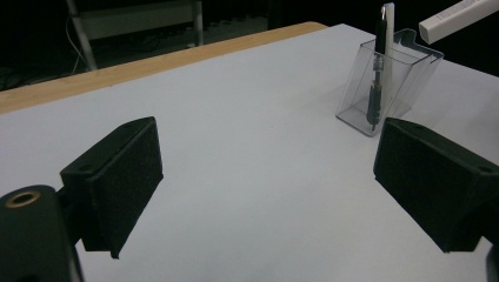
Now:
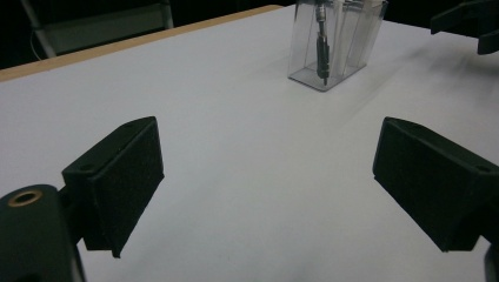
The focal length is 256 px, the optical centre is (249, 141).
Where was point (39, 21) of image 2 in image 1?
[76, 8]
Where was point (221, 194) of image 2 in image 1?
[282, 241]
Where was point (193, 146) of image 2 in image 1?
[252, 185]
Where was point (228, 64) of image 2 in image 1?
[276, 93]
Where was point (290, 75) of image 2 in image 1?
[337, 114]
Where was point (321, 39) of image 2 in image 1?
[376, 88]
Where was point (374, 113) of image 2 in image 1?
hidden
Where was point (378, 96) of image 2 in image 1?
hidden
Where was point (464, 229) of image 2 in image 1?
on the gripper
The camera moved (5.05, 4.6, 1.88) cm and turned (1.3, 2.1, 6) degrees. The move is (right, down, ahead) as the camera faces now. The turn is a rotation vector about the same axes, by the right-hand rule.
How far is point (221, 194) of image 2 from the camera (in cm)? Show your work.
In image 1: (282, 241)
Lens distortion: small
With the camera's turn undone = (282, 241) rotated by (-1.3, -2.1, -6) degrees = (283, 244)
Parallax in x = 283 − 221 = 62 px
Pixels from centre = 283 − 249 = 34 px
Depth = (focal length × move right − pixels from centre × move ahead) / parallax = (256 × 5.05 − 34 × 1.88) / 62 = (1292.8 − 63.92) / 62 = 1228.88 / 62 = 19.8 cm
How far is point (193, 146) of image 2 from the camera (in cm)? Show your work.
In image 1: (252, 185)
Lens distortion: small
With the camera's turn undone = (252, 185) rotated by (-1.3, -2.1, -6) degrees = (248, 191)
Parallax in x = 248 − 193 = 55 px
Pixels from centre = 248 − 249 = -1 px
Depth = (focal length × move right − pixels from centre × move ahead) / parallax = (256 × 5.05 − (-1) × 1.88) / 55 = (1292.8 − (-1.88)) / 55 = 1294.68 / 55 = 23.5 cm
